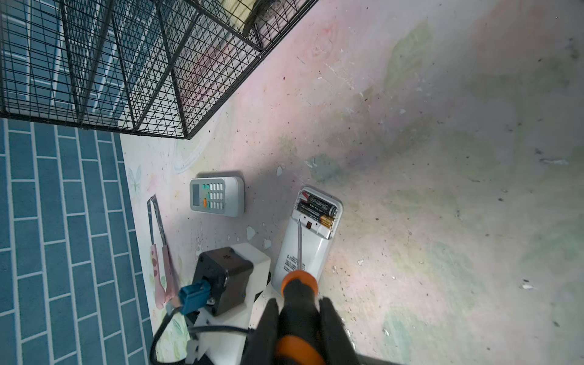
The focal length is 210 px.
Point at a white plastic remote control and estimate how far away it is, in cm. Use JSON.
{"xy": [216, 193], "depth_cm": 32.0}
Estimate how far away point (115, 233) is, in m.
0.604
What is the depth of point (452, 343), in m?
0.164
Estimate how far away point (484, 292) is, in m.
0.152
